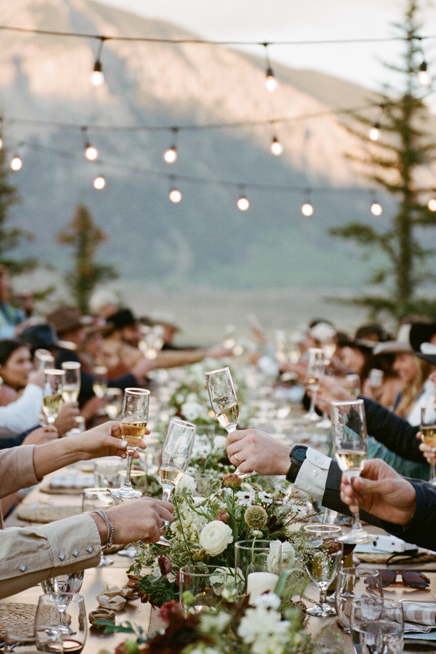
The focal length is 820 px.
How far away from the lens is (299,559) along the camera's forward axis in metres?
1.61

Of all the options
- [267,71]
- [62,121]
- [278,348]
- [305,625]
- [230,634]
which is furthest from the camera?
[62,121]

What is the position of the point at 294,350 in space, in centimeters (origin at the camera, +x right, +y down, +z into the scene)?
(75, 23, 803)

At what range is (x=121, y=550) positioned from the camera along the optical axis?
2449 mm

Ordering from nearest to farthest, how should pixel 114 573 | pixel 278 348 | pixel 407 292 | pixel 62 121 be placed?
1. pixel 114 573
2. pixel 278 348
3. pixel 407 292
4. pixel 62 121

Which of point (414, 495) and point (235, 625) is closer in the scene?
point (235, 625)

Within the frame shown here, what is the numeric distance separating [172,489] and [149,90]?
225 ft

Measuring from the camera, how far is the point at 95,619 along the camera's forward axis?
1804mm

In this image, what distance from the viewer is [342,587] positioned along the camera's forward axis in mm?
1608

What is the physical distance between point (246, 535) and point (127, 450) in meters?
0.39

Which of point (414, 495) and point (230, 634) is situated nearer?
point (230, 634)

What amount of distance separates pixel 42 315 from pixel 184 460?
20304 millimetres

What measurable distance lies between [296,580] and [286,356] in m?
6.57

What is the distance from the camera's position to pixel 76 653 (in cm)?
134

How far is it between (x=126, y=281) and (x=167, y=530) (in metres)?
57.8

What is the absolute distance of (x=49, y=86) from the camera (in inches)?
2428

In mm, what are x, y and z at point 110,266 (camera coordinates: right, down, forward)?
(-2728, -1535, 20591)

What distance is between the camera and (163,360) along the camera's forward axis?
253 inches

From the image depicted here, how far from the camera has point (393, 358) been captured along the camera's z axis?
200 inches

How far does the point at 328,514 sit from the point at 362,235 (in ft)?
54.0

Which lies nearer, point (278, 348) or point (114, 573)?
point (114, 573)

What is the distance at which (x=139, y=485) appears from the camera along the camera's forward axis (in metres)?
2.56

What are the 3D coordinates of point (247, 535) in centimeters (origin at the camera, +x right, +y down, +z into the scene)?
(6, 44, 173)
